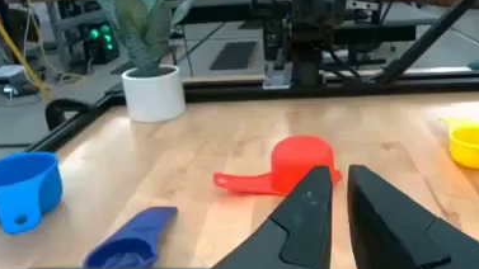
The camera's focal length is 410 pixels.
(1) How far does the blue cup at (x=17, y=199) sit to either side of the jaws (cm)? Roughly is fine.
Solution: left: 28 centimetres
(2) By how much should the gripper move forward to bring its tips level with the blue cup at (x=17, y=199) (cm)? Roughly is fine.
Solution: 24 centimetres
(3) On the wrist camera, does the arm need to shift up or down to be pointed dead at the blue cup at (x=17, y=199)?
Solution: down
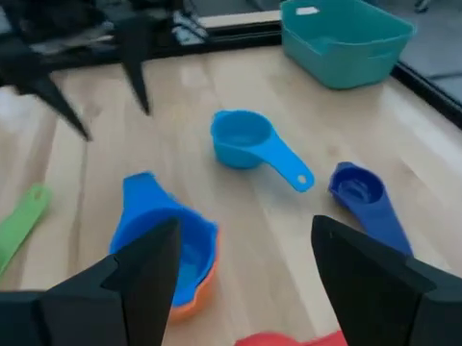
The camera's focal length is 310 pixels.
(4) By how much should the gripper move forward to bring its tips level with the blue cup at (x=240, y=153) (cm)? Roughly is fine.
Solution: 23 centimetres
